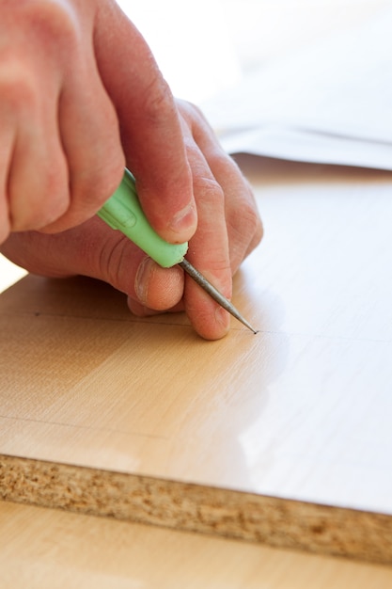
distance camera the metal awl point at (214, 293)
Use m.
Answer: The metal awl point at (214, 293) sits about 0.452 m away.
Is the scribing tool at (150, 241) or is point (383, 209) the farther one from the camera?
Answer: My answer is point (383, 209).
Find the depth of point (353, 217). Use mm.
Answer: It's about 551 mm away.
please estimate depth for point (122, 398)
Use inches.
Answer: Point (122, 398) sits about 16.6 in away.
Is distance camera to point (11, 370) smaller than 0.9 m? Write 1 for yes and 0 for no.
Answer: 1
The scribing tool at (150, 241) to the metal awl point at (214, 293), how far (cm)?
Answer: roughly 4.1 cm
